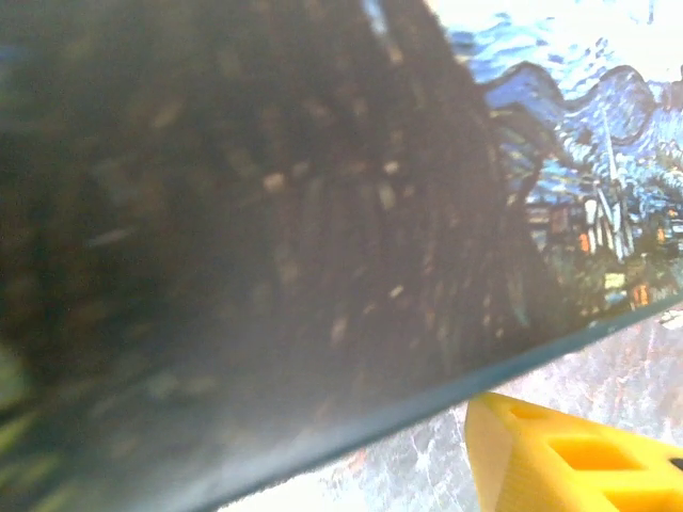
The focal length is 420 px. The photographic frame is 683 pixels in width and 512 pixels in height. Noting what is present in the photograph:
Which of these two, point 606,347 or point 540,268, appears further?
point 606,347

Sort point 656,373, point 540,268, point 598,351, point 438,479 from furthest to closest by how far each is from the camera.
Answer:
point 656,373 > point 598,351 > point 438,479 > point 540,268

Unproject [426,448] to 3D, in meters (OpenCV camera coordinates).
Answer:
(0.030, 0.065, 0.141)

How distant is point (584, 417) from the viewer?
8.34 inches

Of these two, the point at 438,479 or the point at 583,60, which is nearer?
the point at 583,60

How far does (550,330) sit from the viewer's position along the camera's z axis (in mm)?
51

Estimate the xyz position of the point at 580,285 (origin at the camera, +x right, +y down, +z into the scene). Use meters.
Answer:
(0.033, 0.004, 0.056)

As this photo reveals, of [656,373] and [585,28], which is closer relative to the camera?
[585,28]

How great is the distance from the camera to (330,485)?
0.117 meters

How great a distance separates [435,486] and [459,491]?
1.3 centimetres

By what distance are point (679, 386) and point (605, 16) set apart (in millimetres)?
339

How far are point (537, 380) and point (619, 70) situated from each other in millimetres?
149

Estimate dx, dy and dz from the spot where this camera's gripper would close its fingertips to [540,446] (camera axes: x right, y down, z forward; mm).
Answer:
(31, -5, -28)

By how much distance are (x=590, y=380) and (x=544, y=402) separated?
0.050 metres

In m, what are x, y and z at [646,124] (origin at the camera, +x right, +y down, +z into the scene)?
(0.061, -0.026, 0.082)

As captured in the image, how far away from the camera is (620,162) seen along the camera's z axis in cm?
7.1

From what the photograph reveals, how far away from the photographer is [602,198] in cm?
6.4

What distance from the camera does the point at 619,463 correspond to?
6.4 centimetres

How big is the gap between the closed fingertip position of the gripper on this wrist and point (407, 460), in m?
0.056

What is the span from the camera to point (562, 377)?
203 millimetres

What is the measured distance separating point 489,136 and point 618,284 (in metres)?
0.037

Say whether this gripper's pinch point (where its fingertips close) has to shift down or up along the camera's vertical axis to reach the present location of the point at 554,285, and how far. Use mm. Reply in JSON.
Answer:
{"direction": "up", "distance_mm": 31}

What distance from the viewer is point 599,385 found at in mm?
226

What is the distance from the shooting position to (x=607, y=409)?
22.9 centimetres

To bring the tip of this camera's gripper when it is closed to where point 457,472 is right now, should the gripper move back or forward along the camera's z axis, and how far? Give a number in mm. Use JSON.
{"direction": "forward", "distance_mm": 55}

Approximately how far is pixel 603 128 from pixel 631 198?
0.014m

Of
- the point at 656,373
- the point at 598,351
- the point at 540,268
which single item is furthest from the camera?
the point at 656,373
